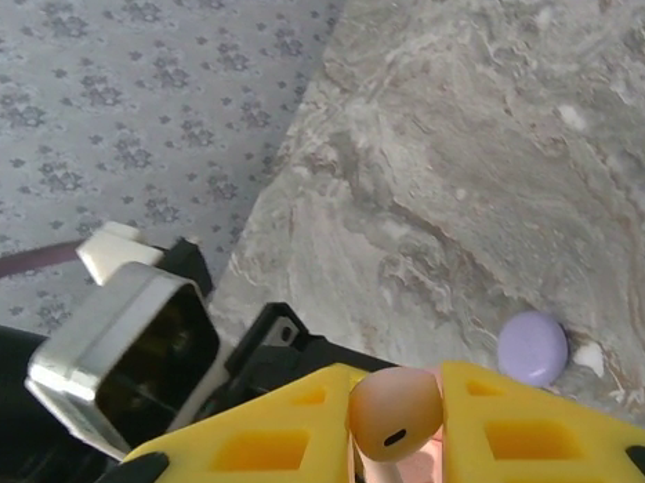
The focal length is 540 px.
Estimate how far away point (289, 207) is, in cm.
67.8
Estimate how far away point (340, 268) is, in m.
0.559
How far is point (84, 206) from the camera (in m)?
0.671
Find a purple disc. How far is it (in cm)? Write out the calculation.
Location: (533, 348)
Opposite edges: (502, 332), (565, 364)
Span in the image = √((565 - 502)² + (364 - 332)²) = 71 px
True span ≈ 4.5 cm
Distance from the camera = focal length · true span / span in the image = 540 · 4.5 / 71 = 34.2 cm
